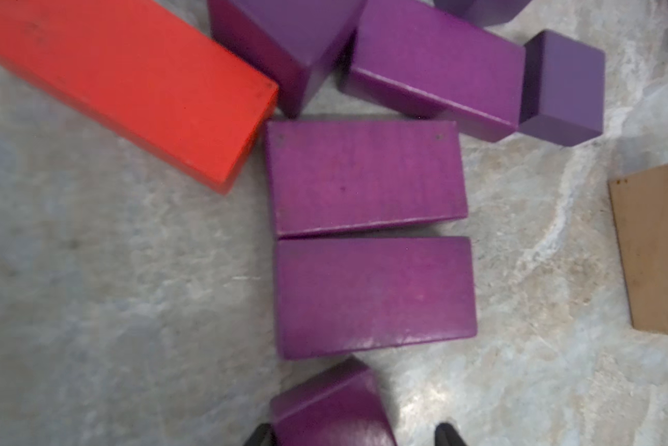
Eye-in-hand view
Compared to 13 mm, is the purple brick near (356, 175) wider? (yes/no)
yes

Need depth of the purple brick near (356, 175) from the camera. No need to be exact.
The depth of the purple brick near (356, 175) is 10 cm.

